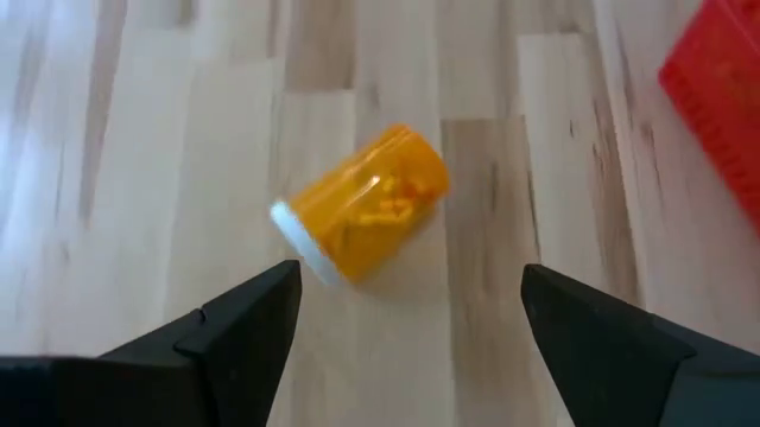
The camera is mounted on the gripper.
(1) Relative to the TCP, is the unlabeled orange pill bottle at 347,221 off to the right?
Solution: no
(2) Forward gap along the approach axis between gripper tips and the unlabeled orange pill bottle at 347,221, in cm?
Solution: 4 cm
